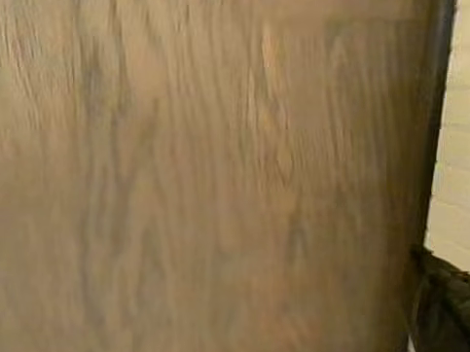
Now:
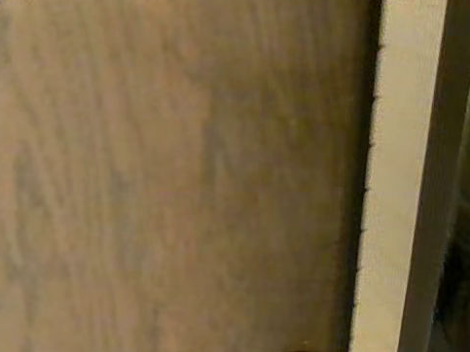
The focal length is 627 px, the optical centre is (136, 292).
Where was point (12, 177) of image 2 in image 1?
[140, 244]
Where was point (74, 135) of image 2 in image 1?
[191, 216]
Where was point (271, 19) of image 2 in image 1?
[346, 143]
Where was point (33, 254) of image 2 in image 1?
[146, 306]
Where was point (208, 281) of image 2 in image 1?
[282, 343]
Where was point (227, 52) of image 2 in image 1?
[312, 163]
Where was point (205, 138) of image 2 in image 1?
[290, 226]
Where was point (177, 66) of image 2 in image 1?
[274, 171]
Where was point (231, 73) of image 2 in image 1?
[314, 179]
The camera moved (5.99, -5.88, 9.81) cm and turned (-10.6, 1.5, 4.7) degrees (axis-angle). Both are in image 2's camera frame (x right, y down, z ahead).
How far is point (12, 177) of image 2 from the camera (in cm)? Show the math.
In image 1: (140, 244)
Lens distortion: small
With the camera's turn undone = (140, 244) rotated by (10.6, -1.5, -4.7) degrees = (114, 125)
Shift in x = 114 − 12 = 102 px
Pixels from centre = 114 − 136 = -22 px
Depth = (focal length × move right − pixels from centre × move ahead) ÷ shift = (627 × 5.99 − (-22) × 9.81) ÷ 102 = (3755.73 − (-215.82)) ÷ 102 = 3971.55 ÷ 102 = 38.9 cm
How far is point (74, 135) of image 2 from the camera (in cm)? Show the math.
In image 1: (191, 216)
Lens distortion: small
With the camera's turn undone = (191, 216) rotated by (10.6, -1.5, -4.7) degrees = (165, 91)
Shift in x = 165 − 74 = 91 px
Pixels from centre = 165 − 136 = 29 px
Depth = (focal length × move right − pixels from centre × move ahead) ÷ shift = (627 × 5.99 − 29 × 9.81) ÷ 91 = (3755.73 − 284.49) ÷ 91 = 3471.24 ÷ 91 = 38.1 cm
